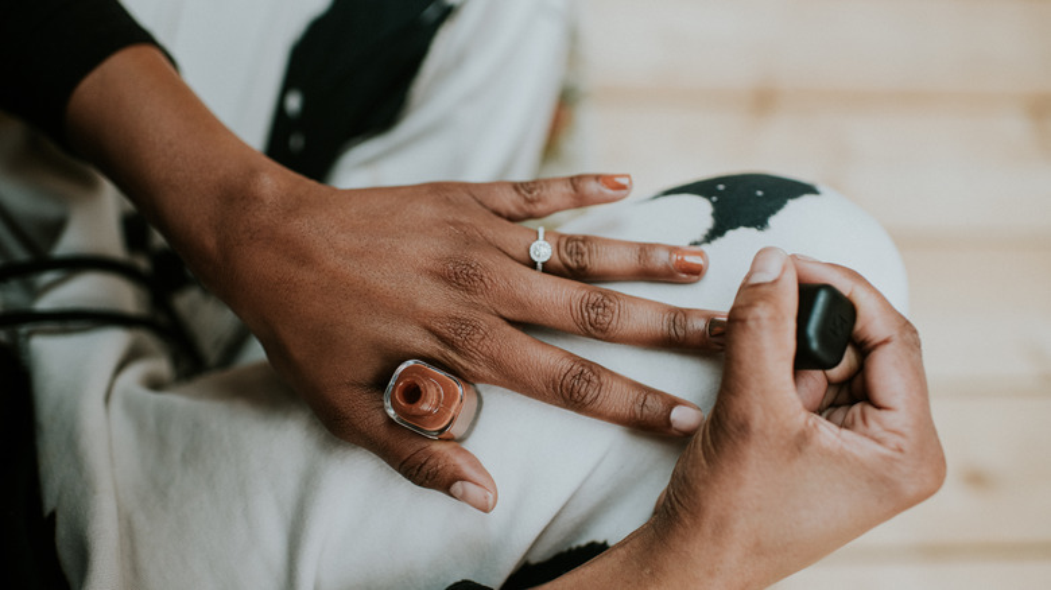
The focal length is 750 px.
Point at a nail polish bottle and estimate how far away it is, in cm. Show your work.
Position in the image: (430, 400)
Edges: (388, 384), (473, 419)
Size in the image = sqrt((473 - 388)^2 + (419 - 384)^2) = 92 px
Physical size: about 3.1 cm
Depth = focal length * physical size / size in the image = 750 * 3.1 / 92 = 25.3 cm
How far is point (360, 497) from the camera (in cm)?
25.6
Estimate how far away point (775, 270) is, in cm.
22.1
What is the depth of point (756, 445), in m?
0.212
